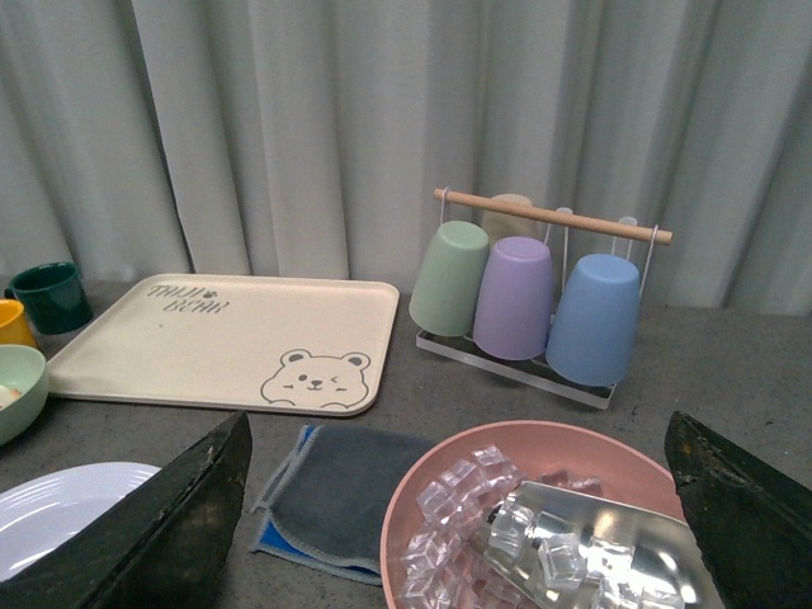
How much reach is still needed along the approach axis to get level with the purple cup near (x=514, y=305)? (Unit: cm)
Around 34.1 centimeters.

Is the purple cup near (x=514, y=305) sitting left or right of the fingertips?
Right.

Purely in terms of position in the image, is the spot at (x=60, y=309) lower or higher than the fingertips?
Higher.

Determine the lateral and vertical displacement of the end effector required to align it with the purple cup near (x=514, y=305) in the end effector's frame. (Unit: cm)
Right: 9.3 centimeters; down: 16.5 centimeters.

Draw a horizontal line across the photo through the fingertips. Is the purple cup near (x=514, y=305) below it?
No.

